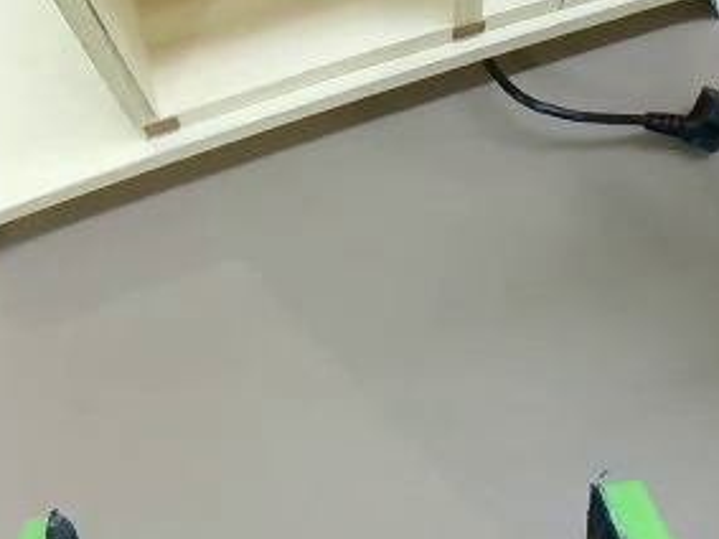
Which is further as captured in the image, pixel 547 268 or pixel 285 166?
pixel 285 166

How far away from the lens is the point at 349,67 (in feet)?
1.75

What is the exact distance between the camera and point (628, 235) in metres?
0.55

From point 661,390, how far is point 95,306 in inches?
13.77

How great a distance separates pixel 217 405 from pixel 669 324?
27.4 cm

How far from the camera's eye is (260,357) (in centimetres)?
54.5

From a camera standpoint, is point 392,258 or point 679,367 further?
point 392,258

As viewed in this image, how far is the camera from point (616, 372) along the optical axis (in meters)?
0.52

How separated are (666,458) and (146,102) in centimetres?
35.9

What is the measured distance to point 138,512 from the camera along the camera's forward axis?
1.705ft

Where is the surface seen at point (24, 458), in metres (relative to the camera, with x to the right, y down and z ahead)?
(-0.207, 0.117, 0.535)

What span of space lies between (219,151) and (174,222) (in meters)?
0.06

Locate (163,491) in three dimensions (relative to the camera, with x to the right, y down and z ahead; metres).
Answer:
(-0.115, 0.130, 0.523)

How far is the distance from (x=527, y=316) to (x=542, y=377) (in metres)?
0.04

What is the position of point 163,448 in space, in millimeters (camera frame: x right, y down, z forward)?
(-116, 106, 531)

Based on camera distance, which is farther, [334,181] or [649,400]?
[334,181]

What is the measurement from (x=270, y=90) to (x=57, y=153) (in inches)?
5.39

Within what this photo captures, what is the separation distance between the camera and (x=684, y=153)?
1.853ft

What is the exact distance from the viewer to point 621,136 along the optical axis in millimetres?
572

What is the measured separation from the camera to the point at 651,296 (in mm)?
536

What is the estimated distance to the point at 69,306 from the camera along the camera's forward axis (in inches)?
22.28
